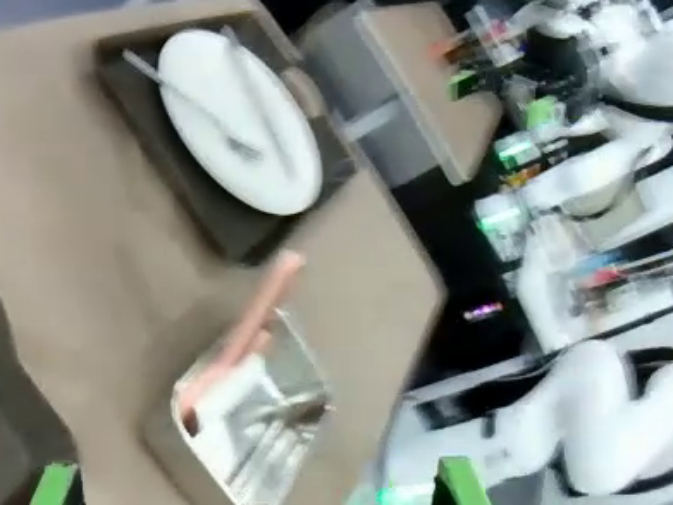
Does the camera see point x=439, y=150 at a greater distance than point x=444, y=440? yes
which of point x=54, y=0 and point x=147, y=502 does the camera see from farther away point x=54, y=0
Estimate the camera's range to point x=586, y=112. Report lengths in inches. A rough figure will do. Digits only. 26
